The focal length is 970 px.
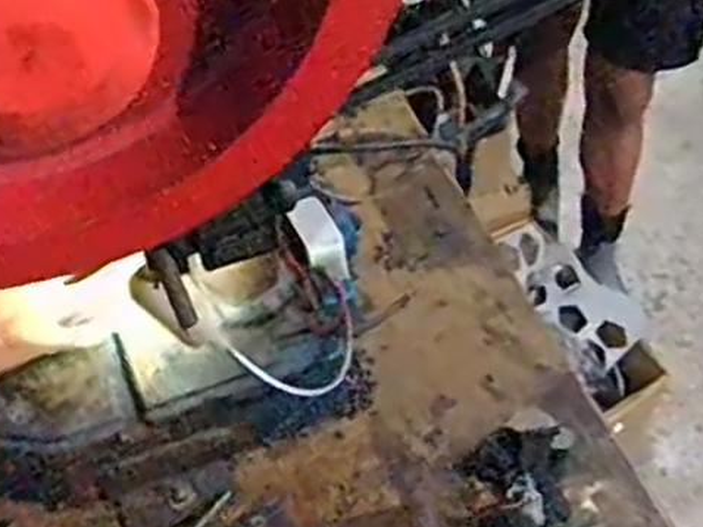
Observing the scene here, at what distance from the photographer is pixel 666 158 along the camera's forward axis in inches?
72.32

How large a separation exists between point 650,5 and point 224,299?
920 mm

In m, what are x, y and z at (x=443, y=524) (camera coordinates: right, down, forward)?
(0.065, 0.185, 0.681)

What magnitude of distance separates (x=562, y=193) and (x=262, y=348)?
1.080 m

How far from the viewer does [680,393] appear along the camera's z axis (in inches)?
63.20

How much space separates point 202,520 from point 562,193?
1.114 meters

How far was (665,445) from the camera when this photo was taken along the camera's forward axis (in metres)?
1.570

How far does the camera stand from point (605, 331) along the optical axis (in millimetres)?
1467

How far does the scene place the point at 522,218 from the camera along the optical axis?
1.534 m

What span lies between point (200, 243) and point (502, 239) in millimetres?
1067

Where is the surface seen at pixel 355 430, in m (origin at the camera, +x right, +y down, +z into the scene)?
(0.003, 0.126, 0.727)

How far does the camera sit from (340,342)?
679 millimetres

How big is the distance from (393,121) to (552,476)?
369 millimetres

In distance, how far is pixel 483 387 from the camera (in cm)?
75.0

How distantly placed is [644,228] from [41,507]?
4.452 feet

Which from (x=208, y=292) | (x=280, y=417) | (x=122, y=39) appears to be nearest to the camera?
(x=122, y=39)

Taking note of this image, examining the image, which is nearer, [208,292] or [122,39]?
[122,39]

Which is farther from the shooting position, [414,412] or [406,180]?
[406,180]

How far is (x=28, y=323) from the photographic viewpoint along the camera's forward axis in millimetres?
623

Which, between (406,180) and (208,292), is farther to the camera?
(406,180)

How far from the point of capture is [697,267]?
175.3 cm

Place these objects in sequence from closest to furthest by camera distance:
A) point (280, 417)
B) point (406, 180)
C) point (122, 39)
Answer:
point (122, 39) → point (280, 417) → point (406, 180)

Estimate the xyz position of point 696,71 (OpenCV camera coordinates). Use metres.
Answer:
(0.738, -0.409, 2.093)
